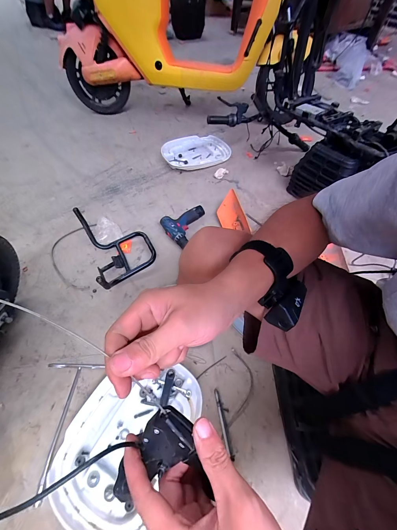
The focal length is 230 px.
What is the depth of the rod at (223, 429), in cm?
59.3
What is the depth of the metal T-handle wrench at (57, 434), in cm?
57.4
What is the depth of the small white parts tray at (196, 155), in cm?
131.1
